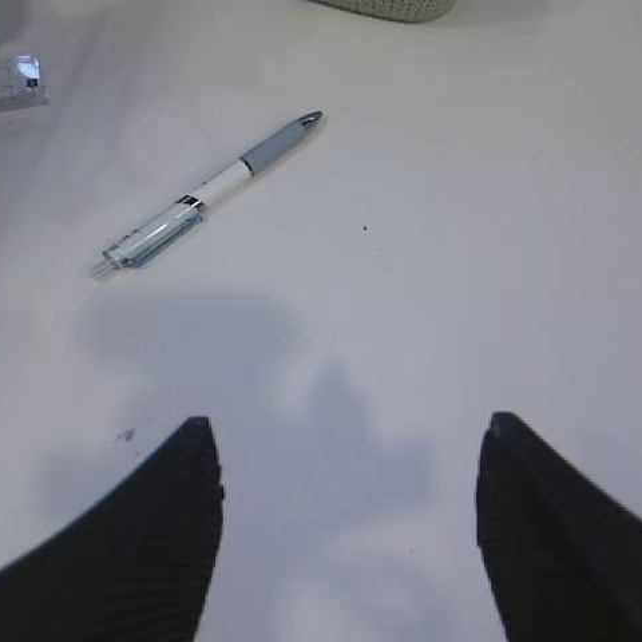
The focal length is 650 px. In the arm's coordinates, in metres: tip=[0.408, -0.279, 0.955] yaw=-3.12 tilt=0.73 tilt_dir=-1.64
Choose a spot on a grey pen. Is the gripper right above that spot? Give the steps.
Grey pen: at (153, 237)
Spot straight below the gripper: (304, 472)
Offset right in the picture ≈ -0.074 m
Offset up in the picture ≈ 0.111 m
Picture right, in the arm's axes = (cos(yaw), sin(yaw)) = (cos(-3.12), sin(-3.12)) = (-1.000, -0.022)
Picture up, in the arm's axes = (-sin(yaw), cos(yaw)) = (0.022, -1.000)
Move = offset right × picture right + offset up × picture up = -0.074 × (-1.000, -0.022) + 0.111 × (0.022, -1.000) = (0.076, -0.109) m
Target = tip + move = (0.408, -0.279) + (0.076, -0.109) = (0.484, -0.388) m
Length of the move = √(0.076² + (-0.109)²) = 0.133 m
Lined up (within 0.02 m)? 0.133 ≥ 0.02, so no
